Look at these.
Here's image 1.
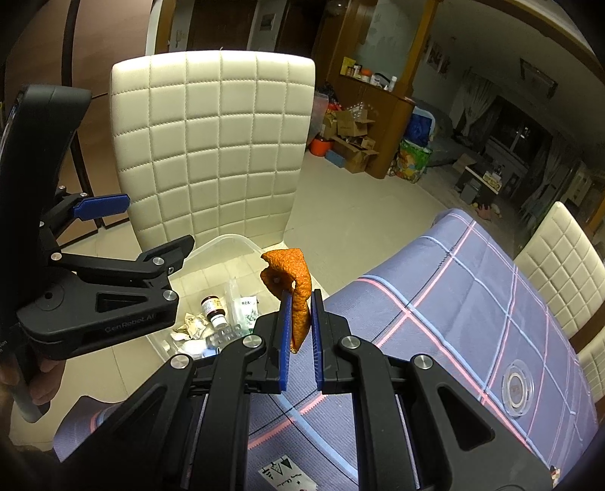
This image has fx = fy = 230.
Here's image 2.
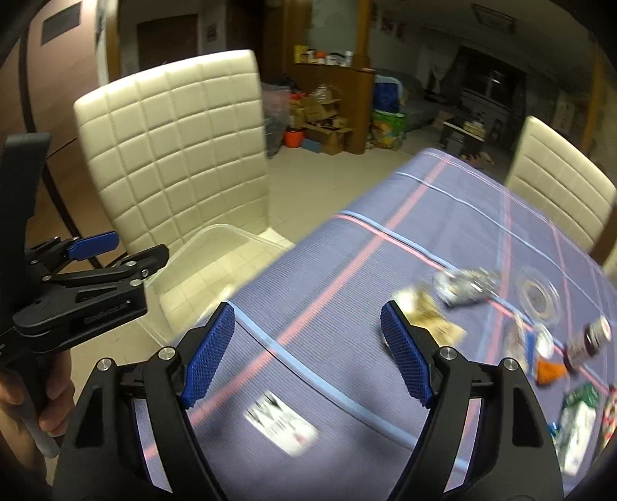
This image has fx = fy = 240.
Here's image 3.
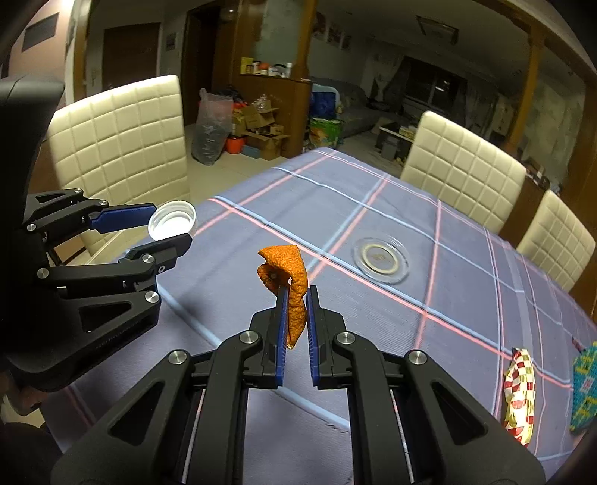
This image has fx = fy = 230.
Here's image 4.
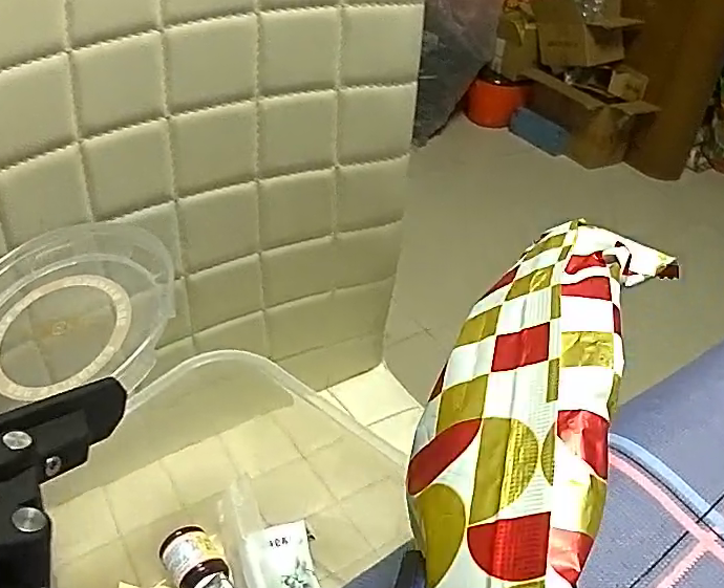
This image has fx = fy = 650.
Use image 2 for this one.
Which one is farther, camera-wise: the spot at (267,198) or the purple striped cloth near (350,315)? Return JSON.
{"estimate": "spot at (267,198)"}

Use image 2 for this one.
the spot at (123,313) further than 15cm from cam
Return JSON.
{"estimate": false}

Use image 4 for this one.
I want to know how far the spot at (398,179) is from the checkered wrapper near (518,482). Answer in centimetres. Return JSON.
{"estimate_cm": 45.0}

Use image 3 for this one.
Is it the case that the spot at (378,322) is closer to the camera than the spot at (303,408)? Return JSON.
{"estimate": false}

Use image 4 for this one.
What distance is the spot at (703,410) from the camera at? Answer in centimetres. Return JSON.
{"estimate_cm": 24.9}

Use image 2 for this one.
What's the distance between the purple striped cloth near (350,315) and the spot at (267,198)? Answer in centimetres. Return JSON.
{"estimate_cm": 50.2}

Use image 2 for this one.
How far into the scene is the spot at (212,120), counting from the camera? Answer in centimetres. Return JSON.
{"estimate_cm": 40.6}

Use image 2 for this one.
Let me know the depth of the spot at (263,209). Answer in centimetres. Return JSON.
{"estimate_cm": 64.4}

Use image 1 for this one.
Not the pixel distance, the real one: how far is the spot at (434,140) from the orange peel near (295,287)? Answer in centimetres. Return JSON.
{"estimate_cm": 397.3}

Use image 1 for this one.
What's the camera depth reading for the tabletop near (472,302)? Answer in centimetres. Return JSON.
{"estimate_cm": 26.6}

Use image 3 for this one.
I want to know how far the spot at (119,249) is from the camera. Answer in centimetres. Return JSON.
{"estimate_cm": 45.6}

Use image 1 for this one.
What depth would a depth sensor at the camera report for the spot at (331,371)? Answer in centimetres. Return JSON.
{"estimate_cm": 6.5}

